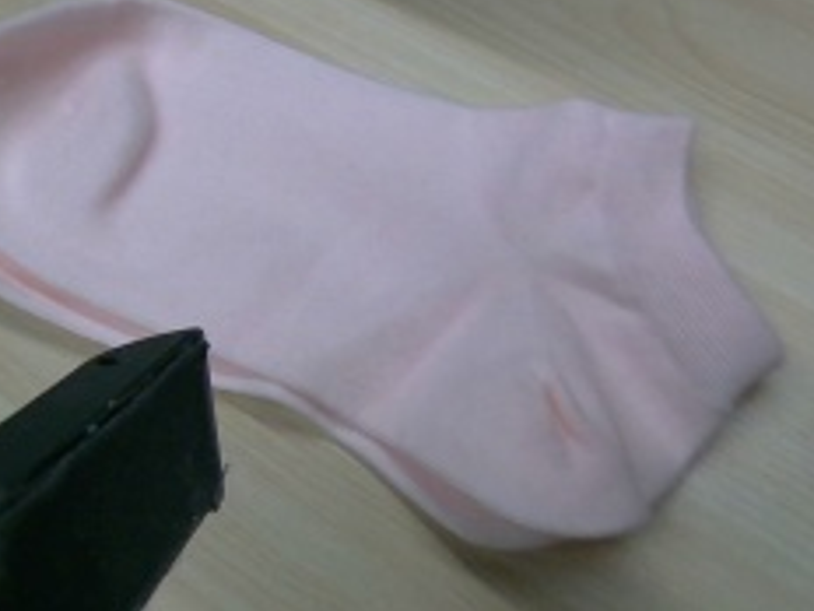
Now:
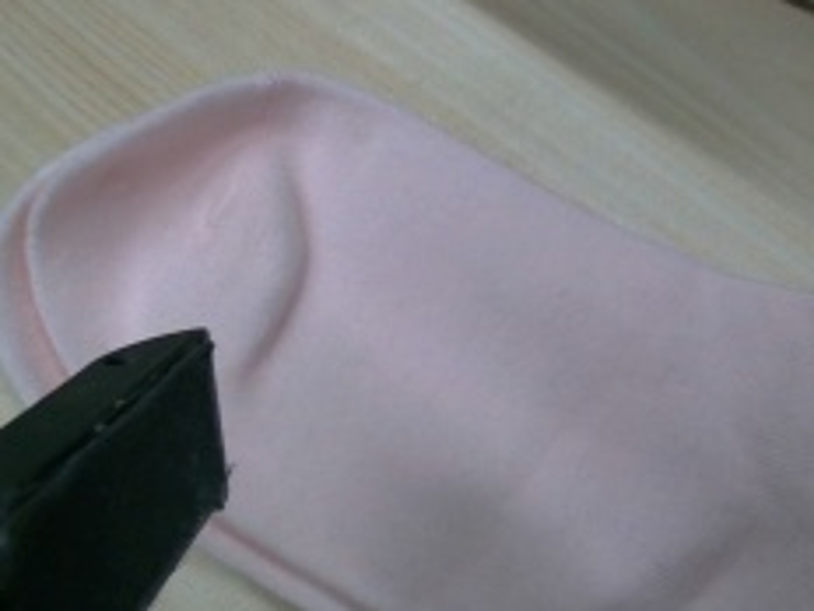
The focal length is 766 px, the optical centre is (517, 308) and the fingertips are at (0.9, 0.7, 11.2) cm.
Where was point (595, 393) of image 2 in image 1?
[376, 190]
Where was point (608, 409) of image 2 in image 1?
[386, 199]
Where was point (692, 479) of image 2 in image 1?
[447, 237]
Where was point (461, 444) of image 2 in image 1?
[272, 233]
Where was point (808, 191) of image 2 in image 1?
[547, 57]
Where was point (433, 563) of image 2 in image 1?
[249, 312]
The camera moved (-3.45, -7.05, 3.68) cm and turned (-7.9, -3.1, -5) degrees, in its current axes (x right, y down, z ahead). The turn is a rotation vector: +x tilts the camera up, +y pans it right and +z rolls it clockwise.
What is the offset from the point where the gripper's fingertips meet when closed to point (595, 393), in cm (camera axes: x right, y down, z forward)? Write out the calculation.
Match in image 1: (376, 190)
Lens distortion: small
Corrected for the turn = (376, 190) rotated by (7.9, 3.1, 5) degrees = (430, 70)
Disparity in y = 70 - 393 = -323 px
Pixels from centre = 70 - 308 = -238 px
Depth = (focal length * move down - pixels from centre * move ahead) / disparity = (766 * (-7.05) - (-238) * 3.68) / (-323) = (-5400.3 - (-875.84)) / (-323) = -4524.46 / (-323) = 14.0 cm
Right of the camera = (x - centre x) * depth / focal length = (595 - 517) * 14.0 / 766 = 1.4 cm
Down from the camera = (y - centre y) * depth / focal length = (393 - 308) * 14.0 / 766 = 1.6 cm
From the fingertips = (right, down, depth) - fingertips = (1.4, 1.6, 14.0) - (0.9, 0.7, 11.2) = (0.5, 0.9, 2.8) cm
Would closing now pinch that exact spot? no
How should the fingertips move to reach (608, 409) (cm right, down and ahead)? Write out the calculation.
Match in image 1: (386, 199)
Lens distortion: small
Corrected for the turn = (386, 199) rotated by (7.9, 3.1, 5) degrees = (440, 80)
Disparity in y = 80 - 409 = -329 px
Pixels from centre = 80 - 308 = -228 px
Depth = (focal length * move down - pixels from centre * move ahead) / disparity = (766 * (-7.05) - (-228) * 3.68) / (-329) = (-5400.3 - (-839.04)) / (-329) = -4561.26 / (-329) = 13.9 cm
Right of the camera = (x - centre x) * depth / focal length = (608 - 517) * 13.9 / 766 = 1.7 cm
Down from the camera = (y - centre y) * depth / focal length = (409 - 308) * 13.9 / 766 = 1.8 cm
From the fingertips = (right, down, depth) - fingertips = (1.7, 1.8, 13.9) - (0.9, 0.7, 11.2) = (0.8, 1.1, 2.7) cm
Would closing now pinch that exact spot? no
